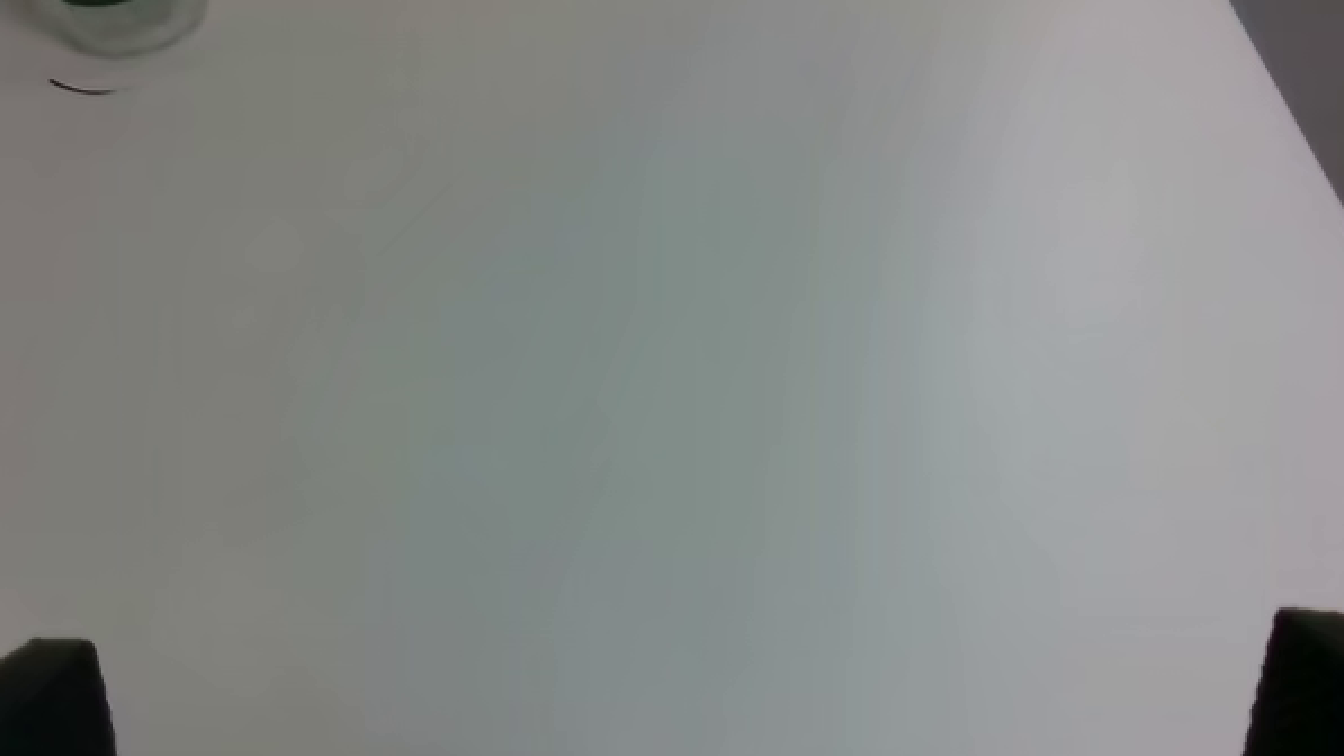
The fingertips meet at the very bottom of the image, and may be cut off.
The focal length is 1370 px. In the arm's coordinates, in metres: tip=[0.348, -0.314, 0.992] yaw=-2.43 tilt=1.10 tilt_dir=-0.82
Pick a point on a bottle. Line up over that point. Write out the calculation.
Bottle: at (106, 12)
Where the gripper would land: below the picture
Offset right in the picture ≈ -0.192 m
Offset up in the picture ≈ 0.359 m
Picture right, in the arm's axes = (cos(yaw), sin(yaw)) = (cos(-2.43), sin(-2.43)) = (-0.757, -0.653)
Picture up, in the arm's axes = (-sin(yaw), cos(yaw)) = (0.653, -0.757)
Move = offset right × picture right + offset up × picture up = -0.192 × (-0.757, -0.653) + 0.359 × (0.653, -0.757) = (0.380, -0.146) m
Target = tip + move = (0.348, -0.314) + (0.380, -0.146) = (0.728, -0.460) m
Distance to move = √(0.380² + (-0.146)²) = 0.407 m
Lined up before moving (within 0.02 m)? 0.407 ≥ 0.02, so no
